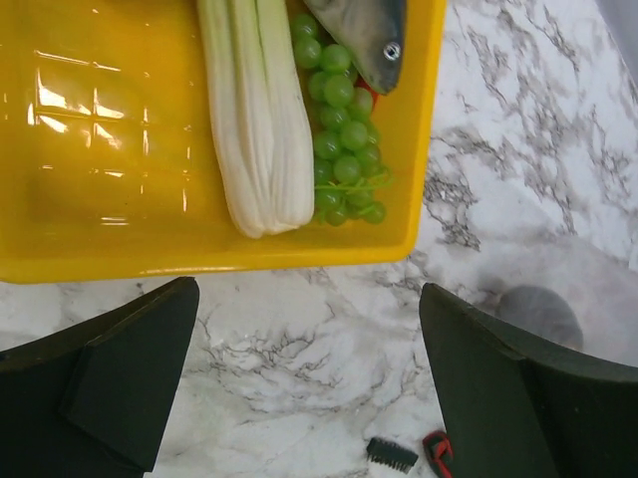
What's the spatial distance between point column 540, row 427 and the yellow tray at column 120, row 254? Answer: around 183 millimetres
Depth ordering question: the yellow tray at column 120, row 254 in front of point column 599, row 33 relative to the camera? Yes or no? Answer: yes
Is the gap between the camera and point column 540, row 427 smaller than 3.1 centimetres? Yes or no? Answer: no
